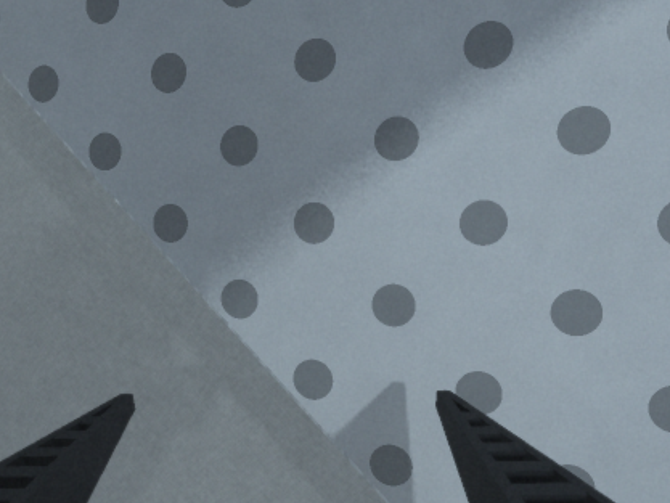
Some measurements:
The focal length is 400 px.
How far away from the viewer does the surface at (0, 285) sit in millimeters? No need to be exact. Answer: The camera is 983 millimeters from the surface at (0, 285).
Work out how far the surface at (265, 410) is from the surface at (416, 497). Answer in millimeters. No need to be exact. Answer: They're about 809 millimeters apart.
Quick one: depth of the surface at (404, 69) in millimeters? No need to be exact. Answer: About 132 millimeters.
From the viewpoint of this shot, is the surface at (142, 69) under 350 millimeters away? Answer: Yes.
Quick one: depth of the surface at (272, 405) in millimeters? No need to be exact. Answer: 874 millimeters or so.
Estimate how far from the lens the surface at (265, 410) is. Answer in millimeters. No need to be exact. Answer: 876 millimeters from the camera.
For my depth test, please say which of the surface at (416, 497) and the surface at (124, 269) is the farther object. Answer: I'd go with the surface at (124, 269).
